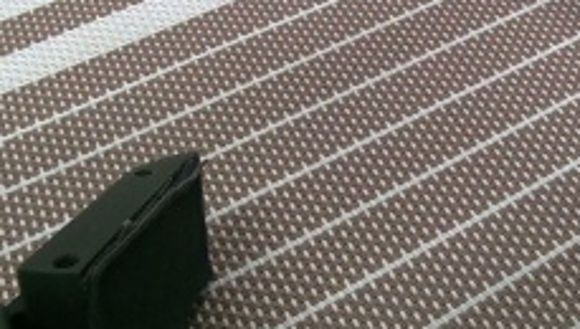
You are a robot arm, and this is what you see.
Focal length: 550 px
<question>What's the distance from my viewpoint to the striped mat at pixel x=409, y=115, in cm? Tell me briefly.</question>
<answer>11.5 centimeters from the camera.</answer>
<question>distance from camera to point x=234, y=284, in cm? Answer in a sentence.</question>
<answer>It's roughly 10.4 centimeters from the lens.</answer>
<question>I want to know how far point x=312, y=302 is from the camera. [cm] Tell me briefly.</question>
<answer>10.0 centimeters.</answer>
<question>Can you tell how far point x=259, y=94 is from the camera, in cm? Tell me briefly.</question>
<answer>Maybe 12.3 centimeters.</answer>
